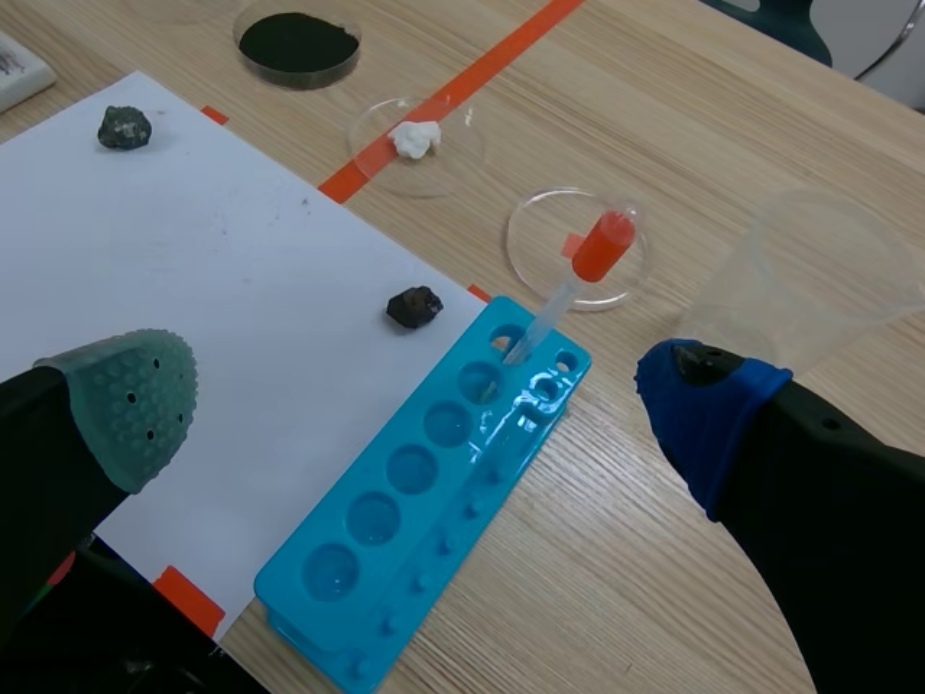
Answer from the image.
With the gripper opened to 0.4 in, will the dark rock located at (415, 304) fit between the fingers? Return JSON. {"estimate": false}
how far is it the grey-green rock located at (125, 129) to the blue rack located at (435, 506)
Measure in inches. Return JSON. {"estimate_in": 11.8}
